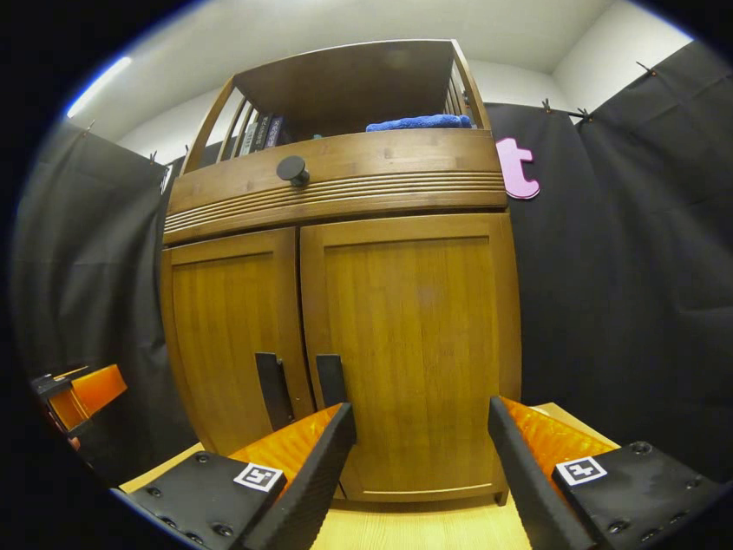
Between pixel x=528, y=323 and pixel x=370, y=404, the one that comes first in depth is pixel x=370, y=404.
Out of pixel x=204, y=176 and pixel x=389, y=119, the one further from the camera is pixel x=389, y=119.
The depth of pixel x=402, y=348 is 32.5 centimeters.
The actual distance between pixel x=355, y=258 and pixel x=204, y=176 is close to 34.7 centimeters.
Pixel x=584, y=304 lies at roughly 76.2 centimeters from the camera.
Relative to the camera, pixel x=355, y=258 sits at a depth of 34.5 centimeters.
